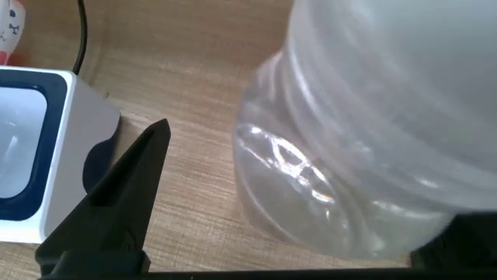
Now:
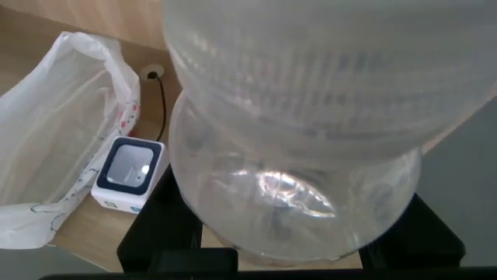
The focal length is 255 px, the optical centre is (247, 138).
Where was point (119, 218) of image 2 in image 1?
hidden
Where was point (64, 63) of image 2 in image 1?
out of view
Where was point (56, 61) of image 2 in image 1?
out of view
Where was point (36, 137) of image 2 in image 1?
out of view
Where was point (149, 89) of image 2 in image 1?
out of view
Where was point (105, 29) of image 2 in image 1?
out of view
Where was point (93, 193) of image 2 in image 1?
out of view
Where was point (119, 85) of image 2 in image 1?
out of view
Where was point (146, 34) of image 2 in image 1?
out of view
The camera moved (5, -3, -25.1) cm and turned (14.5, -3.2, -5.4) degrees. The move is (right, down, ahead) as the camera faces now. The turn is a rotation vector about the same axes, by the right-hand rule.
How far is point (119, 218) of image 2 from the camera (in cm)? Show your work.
Same point in image 1: hidden, so can't triangulate
Depth ~ 44.7 cm
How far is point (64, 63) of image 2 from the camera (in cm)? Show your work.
Same point in image 1: out of view, so can't triangulate
Depth ~ 48.1 cm
